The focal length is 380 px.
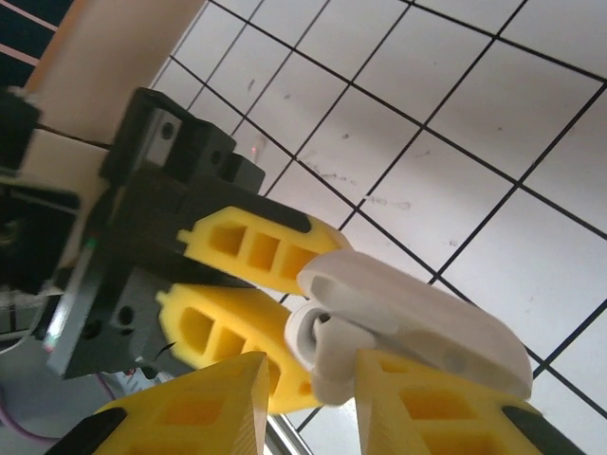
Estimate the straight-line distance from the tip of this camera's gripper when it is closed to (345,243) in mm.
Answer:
40

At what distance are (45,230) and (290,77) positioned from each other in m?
0.381

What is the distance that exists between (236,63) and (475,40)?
29.3cm

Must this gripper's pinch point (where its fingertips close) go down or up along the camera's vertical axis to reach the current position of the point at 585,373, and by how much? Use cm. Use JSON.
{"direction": "down", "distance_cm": 6.6}

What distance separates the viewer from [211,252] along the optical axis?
0.368 feet

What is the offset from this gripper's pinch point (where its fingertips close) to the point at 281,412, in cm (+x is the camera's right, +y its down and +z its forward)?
(-0.9, 2.0, 1.8)

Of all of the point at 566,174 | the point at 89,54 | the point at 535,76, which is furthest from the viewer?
the point at 89,54

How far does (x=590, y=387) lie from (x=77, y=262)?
0.323 m

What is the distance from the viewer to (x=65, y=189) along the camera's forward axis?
11.6cm

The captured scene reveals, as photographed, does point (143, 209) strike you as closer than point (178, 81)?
Yes

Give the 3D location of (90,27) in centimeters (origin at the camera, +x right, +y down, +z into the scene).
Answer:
(-31.1, -29.8, 54.2)

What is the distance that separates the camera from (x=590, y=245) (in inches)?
10.81

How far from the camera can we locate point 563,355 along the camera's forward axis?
10.62 inches

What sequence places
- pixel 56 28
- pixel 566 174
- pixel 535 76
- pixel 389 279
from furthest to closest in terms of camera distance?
pixel 56 28, pixel 535 76, pixel 566 174, pixel 389 279

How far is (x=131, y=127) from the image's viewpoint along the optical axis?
12.5 centimetres

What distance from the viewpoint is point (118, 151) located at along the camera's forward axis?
0.409 feet

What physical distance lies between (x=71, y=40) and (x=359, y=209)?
0.496m

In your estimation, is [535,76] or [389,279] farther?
[535,76]

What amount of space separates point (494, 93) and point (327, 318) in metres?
0.313

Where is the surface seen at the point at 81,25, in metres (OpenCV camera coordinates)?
(-0.319, -0.297, 0.533)

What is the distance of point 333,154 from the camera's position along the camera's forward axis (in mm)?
396

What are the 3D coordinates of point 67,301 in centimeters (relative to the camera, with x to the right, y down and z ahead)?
(-7.5, 2.2, 11.8)

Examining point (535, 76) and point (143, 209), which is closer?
point (143, 209)

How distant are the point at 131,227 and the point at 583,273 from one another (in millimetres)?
306

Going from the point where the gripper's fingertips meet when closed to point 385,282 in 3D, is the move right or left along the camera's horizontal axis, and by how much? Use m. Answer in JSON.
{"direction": "right", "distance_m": 0.018}

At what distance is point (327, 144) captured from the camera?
0.402 metres

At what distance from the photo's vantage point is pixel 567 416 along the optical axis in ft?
0.860
